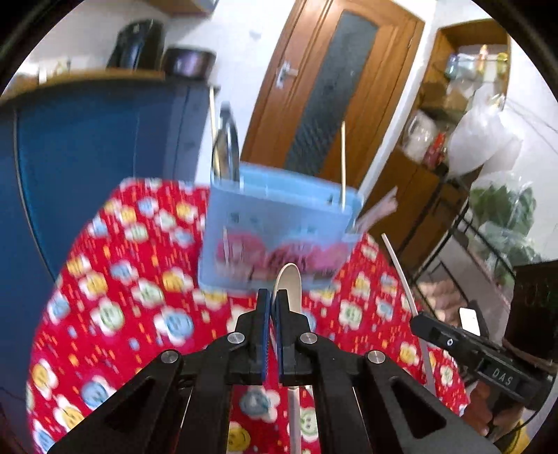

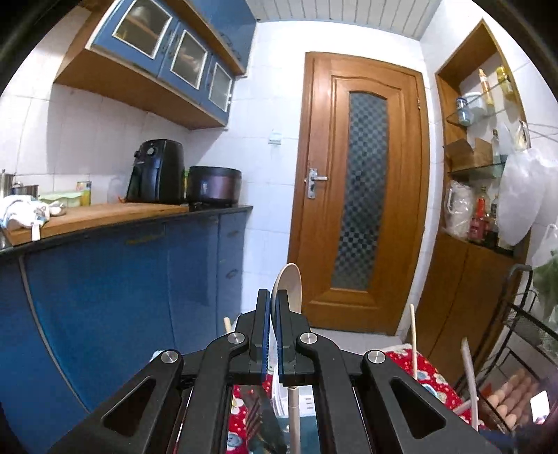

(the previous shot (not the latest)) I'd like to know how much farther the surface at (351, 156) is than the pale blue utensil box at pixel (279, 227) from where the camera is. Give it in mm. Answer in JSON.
{"answer_mm": 1136}

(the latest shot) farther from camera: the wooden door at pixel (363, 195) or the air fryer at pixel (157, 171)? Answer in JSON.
{"answer": "wooden door"}

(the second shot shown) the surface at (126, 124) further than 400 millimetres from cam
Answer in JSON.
{"answer": true}

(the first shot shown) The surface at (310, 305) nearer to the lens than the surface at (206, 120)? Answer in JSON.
{"answer": true}

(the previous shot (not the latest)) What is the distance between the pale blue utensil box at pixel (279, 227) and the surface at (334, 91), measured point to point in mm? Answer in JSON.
{"answer_mm": 1333}

